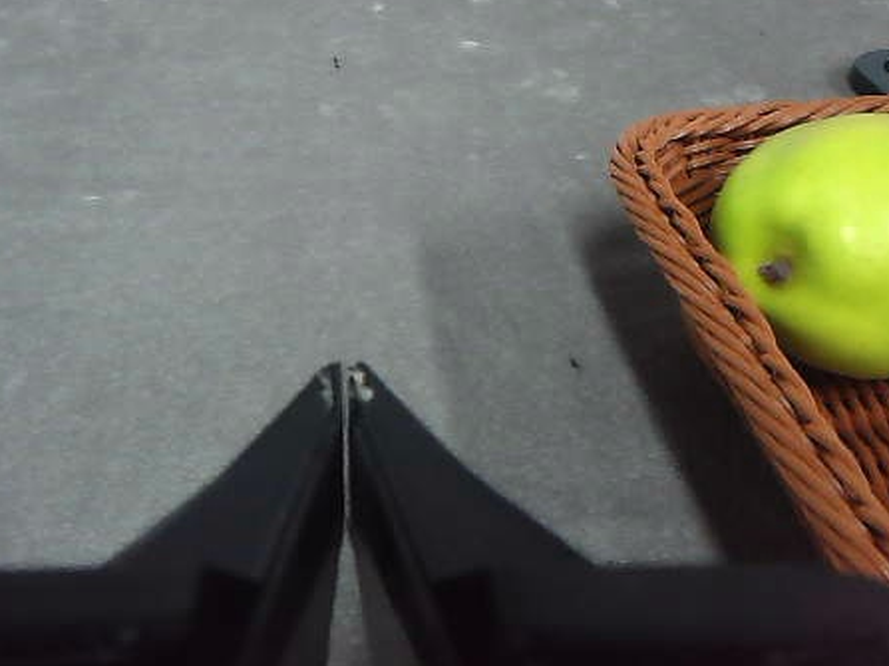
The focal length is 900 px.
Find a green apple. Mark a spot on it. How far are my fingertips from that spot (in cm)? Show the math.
Where the fingertips would meet: at (352, 428), depth ~ 12.3 cm
Green apple: at (840, 219), depth ~ 22.9 cm
Ahead = object depth - fingertip depth = 22.9 - 12.3 = 10.6 cm
Right of the fingertips ~ 12.4 cm
Down from the fingertips ~ -2.8 cm
Straight-line distance = sqrt(ahead**2 + right**2 + down**2) = sqrt(10.6**2 + 12.4**2 + (-2.8)**2) = 16.6 cm
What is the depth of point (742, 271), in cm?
24.6
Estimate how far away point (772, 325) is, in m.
0.243
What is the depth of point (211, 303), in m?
0.335
